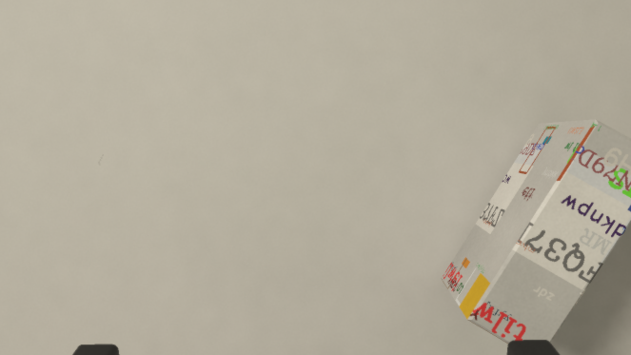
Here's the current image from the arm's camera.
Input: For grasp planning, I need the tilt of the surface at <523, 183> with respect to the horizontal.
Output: 90°
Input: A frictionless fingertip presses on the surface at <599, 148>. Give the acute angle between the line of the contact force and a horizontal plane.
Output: 90°
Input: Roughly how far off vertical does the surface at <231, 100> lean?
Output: 90°
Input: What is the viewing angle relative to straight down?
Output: 6°
